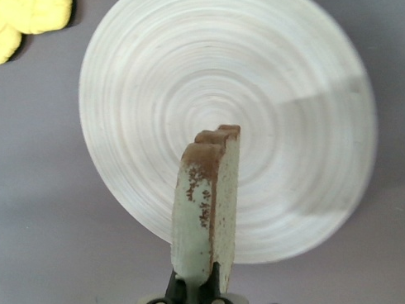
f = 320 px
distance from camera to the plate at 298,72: 11 in
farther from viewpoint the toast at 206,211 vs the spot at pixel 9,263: the spot at pixel 9,263
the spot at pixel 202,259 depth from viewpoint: 5 in
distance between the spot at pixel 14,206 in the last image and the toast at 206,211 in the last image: 22 in
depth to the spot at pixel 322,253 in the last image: 14 in
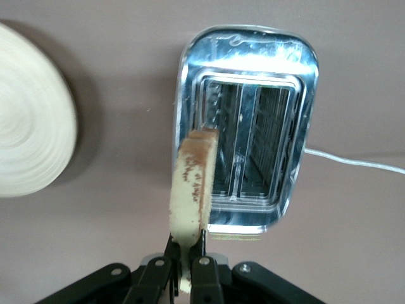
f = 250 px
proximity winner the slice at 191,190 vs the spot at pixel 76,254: the slice at 191,190
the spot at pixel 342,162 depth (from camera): 19 in
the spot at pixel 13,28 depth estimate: 16 in
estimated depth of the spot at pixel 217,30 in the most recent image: 10 in
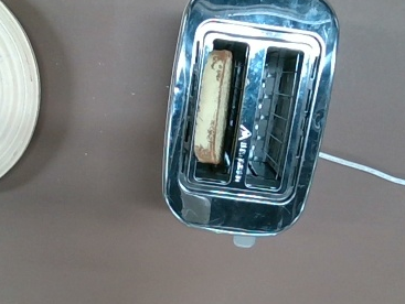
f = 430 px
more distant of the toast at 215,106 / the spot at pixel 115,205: the spot at pixel 115,205
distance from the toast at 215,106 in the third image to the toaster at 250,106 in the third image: 2 in
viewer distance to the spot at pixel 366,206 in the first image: 13 in
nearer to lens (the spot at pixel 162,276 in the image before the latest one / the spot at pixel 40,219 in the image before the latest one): the spot at pixel 162,276 in the image before the latest one
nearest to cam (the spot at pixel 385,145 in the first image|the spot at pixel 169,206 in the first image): the spot at pixel 385,145 in the first image
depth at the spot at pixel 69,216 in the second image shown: 21 in
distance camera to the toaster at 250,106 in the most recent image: 17 in
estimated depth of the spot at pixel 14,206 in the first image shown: 22 in
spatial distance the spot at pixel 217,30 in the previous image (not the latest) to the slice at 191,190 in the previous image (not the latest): 7 in
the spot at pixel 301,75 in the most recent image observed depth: 17 in
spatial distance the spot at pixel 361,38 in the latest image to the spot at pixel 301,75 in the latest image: 9 in
